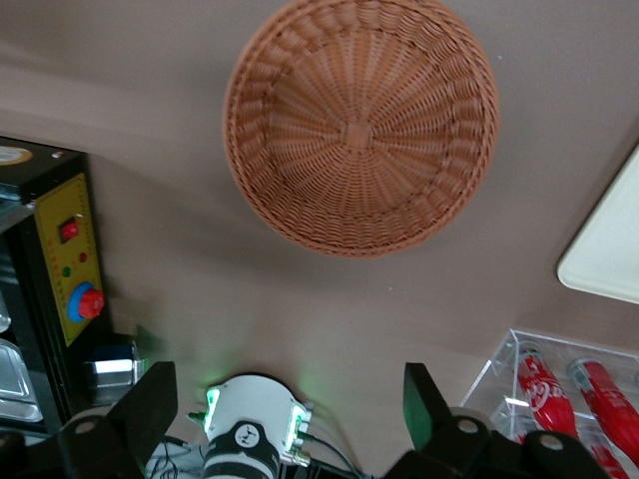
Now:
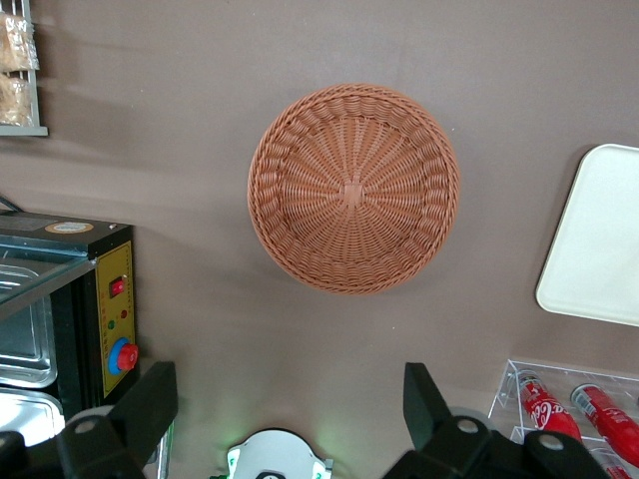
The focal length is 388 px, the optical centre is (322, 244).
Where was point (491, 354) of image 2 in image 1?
[493, 323]
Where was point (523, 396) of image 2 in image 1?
[520, 370]
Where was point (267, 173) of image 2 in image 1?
[249, 101]
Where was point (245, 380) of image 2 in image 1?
[224, 327]
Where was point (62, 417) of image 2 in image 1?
[23, 364]
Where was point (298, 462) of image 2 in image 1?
[276, 411]
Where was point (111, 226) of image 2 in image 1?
[55, 154]
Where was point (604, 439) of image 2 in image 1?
[594, 417]
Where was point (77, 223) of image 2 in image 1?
[11, 148]
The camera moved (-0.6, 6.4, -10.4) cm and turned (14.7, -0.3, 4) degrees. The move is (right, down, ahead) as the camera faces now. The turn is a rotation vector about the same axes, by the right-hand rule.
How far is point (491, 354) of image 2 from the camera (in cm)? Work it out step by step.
Match in image 1: (493, 323)
Lens distortion: small
With the camera's turn undone = (493, 323) rotated by (-14.7, 0.3, -4) degrees = (520, 421)
Disparity in y = 421 - 354 = 67 px
Pixels from centre = 421 - 244 = 177 px
Depth = (focal length · move down - pixels from centre · move ahead) / disparity = (388 · 6.4 - 177 · (-10.4)) / 67 = (2483.2 - (-1840.8)) / 67 = 4324 / 67 = 64.5 cm
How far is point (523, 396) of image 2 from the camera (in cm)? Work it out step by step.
Match in image 1: (520, 370)
Lens distortion: small
With the camera's turn undone = (520, 370) rotated by (-14.7, 0.3, -4) degrees = (561, 476)
Disparity in y = 476 - 396 = 80 px
Pixels from centre = 476 - 244 = 232 px
Depth = (focal length · move down - pixels from centre · move ahead) / disparity = (388 · 6.4 - 232 · (-10.4)) / 80 = (2483.2 - (-2412.8)) / 80 = 4896 / 80 = 61.2 cm
